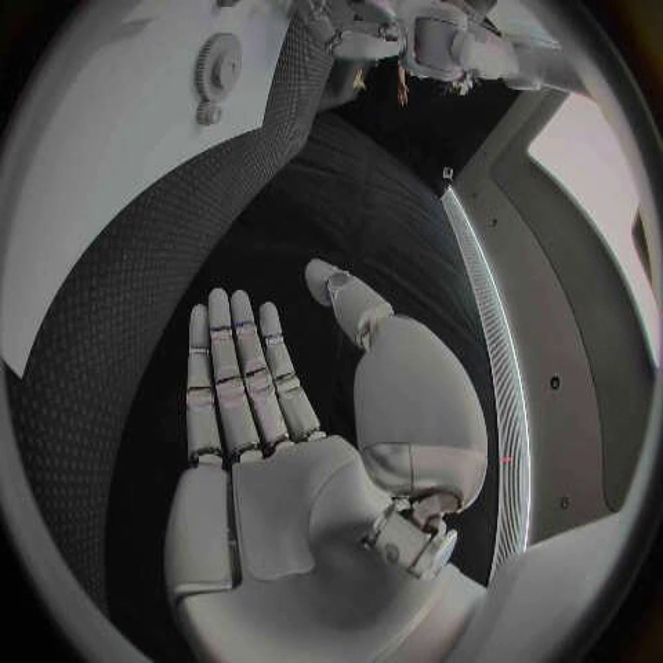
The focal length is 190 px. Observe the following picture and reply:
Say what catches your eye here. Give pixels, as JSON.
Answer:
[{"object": "black table", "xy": [249, 235]}]

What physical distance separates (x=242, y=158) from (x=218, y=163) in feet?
0.234

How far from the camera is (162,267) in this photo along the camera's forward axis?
0.168 metres

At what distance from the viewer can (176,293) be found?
219 mm

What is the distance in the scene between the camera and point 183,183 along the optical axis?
0.146 meters

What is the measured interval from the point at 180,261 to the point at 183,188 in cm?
8.5

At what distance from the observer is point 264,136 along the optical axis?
0.272m

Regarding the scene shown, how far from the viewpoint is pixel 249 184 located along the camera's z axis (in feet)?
1.052

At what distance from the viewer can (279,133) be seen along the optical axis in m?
0.327

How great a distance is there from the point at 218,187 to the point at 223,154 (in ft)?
0.145

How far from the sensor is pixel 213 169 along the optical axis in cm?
18.8

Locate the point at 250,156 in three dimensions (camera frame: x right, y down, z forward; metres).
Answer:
(-0.138, -0.255, 0.268)

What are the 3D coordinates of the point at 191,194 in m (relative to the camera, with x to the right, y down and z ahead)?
(-0.165, -0.134, 0.169)

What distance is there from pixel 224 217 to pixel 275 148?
20.7 centimetres

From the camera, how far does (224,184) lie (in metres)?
0.233
